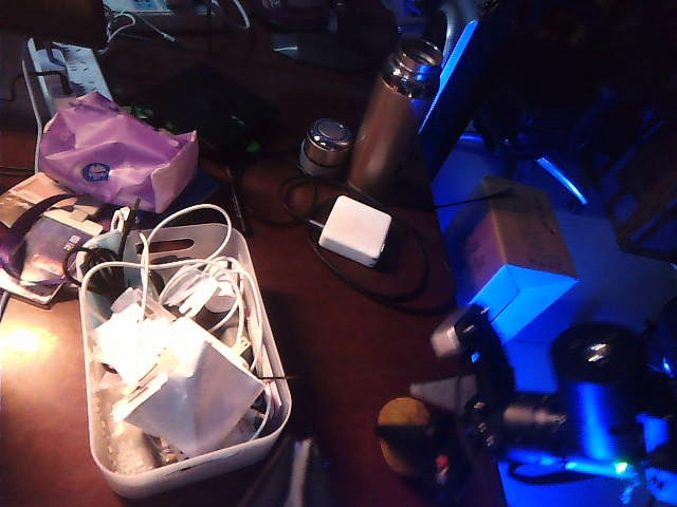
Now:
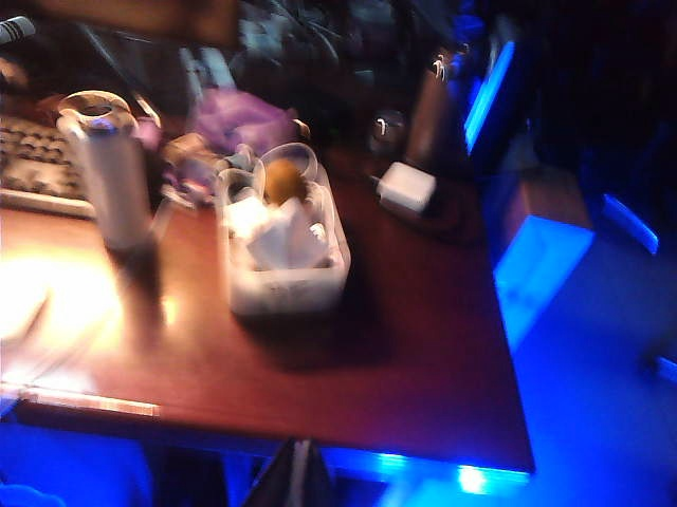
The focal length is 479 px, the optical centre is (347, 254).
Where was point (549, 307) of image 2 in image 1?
hidden
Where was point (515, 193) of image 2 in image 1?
[483, 224]
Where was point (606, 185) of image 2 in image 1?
[545, 153]
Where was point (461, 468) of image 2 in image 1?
out of view
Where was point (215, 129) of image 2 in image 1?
[77, 173]
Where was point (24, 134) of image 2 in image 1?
out of view
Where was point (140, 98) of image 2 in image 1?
out of view
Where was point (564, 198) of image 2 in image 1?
[539, 230]
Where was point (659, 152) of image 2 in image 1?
[601, 120]
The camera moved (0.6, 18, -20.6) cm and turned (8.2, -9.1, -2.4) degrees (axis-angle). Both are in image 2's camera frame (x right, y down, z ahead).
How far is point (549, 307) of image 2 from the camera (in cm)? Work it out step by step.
Match in image 1: hidden, so can't triangulate
Estimated depth ≈ 184.1 cm
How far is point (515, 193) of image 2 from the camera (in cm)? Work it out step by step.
Match in image 1: (483, 224)
Lens distortion: small
With the camera's turn undone = (483, 224) rotated by (-8.2, 9.1, 2.4) degrees = (570, 301)
Shift in y = 301 - 193 = 108 px
Pixels from centre = 301 - 254 = 47 px
Depth = (focal length * move down - pixels from centre * move ahead) / shift = (479 * 18 - 47 * (-20.6)) / 108 = (8622 - (-968.2)) / 108 = 9590.2 / 108 = 88.8 cm
